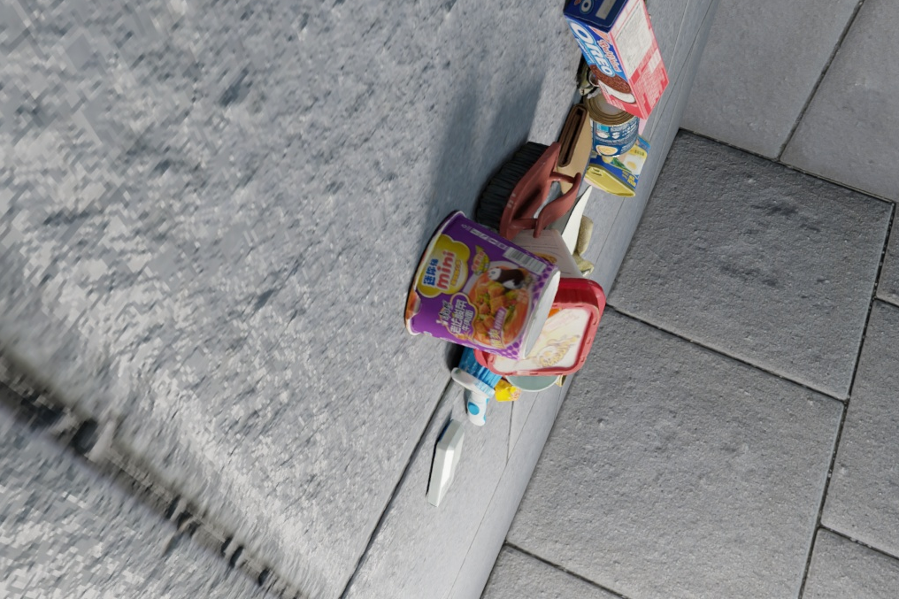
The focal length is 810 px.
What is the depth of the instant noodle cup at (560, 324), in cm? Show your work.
Edges: (556, 230), (504, 375)
Actual span across the view: about 15.1 cm
Apparent span = sqrt((556 - 504)^2 + (375 - 230)^2) = 154 px
Distance from the camera = focal length * actual span / apparent span = 810 * 15.1 / 154 = 79.4 cm
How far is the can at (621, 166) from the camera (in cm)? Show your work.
Edges: (639, 136), (620, 196)
Actual span across the view: about 9.3 cm
Apparent span = sqrt((639 - 620)^2 + (196 - 136)^2) = 63 px
Distance from the camera = focal length * actual span / apparent span = 810 * 9.3 / 63 = 119.6 cm
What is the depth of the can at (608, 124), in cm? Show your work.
Edges: (600, 91), (600, 155)
Actual span across the view: about 8.5 cm
Apparent span = 155 - 91 = 64 px
Distance from the camera = focal length * actual span / apparent span = 810 * 8.5 / 64 = 107.6 cm
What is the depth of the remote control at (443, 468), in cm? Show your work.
Edges: (456, 419), (433, 506)
Actual span across the view: about 11.1 cm
Apparent span = sqrt((456 - 433)^2 + (506 - 419)^2) = 90 px
Distance from the camera = focal length * actual span / apparent span = 810 * 11.1 / 90 = 99.9 cm
